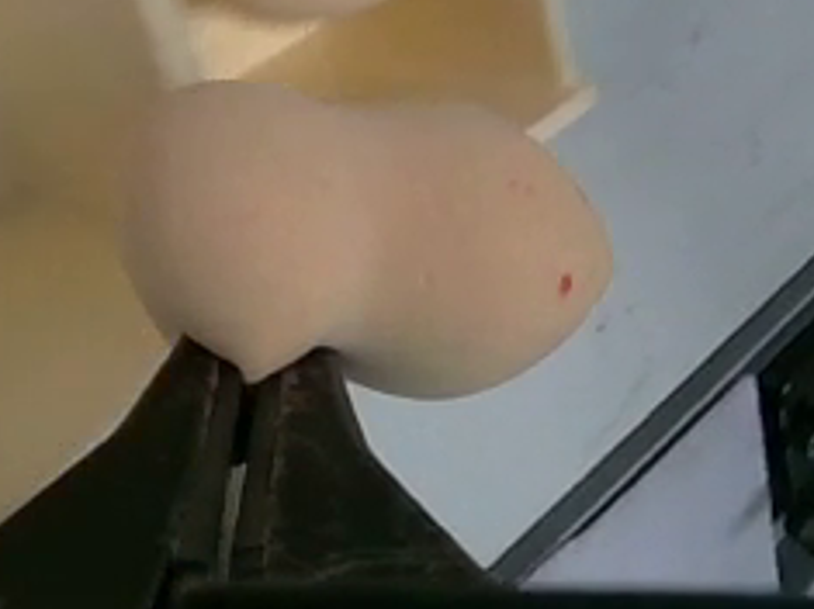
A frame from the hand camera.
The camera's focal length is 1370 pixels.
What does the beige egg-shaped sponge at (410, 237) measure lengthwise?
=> About 2.0 in
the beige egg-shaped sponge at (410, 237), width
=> About 1.1 in
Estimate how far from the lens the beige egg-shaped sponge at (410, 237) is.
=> About 5.3 in
